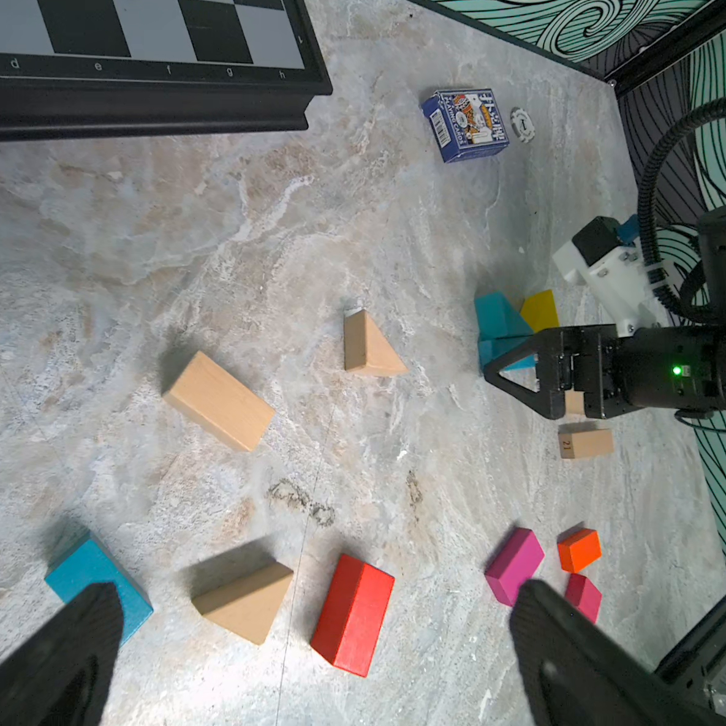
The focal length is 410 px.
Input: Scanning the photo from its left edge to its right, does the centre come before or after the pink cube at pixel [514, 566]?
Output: Before.
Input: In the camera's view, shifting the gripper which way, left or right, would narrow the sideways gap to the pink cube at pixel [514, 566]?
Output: Right.
